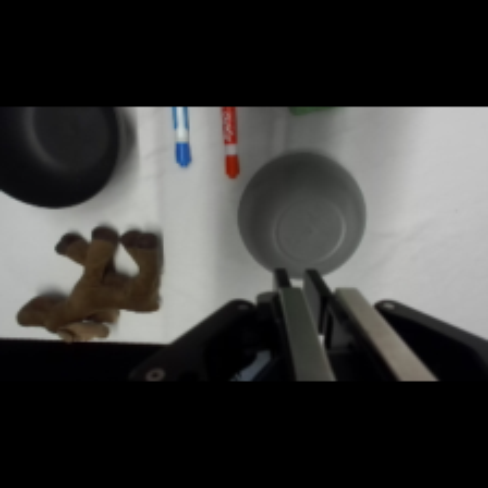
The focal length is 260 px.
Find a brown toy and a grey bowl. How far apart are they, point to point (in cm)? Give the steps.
Brown toy: at (101, 284), depth ≈ 36.4 cm
Grey bowl: at (303, 212), depth ≈ 31.3 cm
Difference across the image ≈ 28.4 cm
Depth difference = 36.4 − 31.3 = 5.1 cm
Straight-line distance = √(difference across the image² + depth difference²) = √(28.4² + 5.1²) = 28.9 cm
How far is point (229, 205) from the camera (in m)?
0.37
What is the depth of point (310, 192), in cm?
31.0
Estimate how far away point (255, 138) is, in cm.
34.2
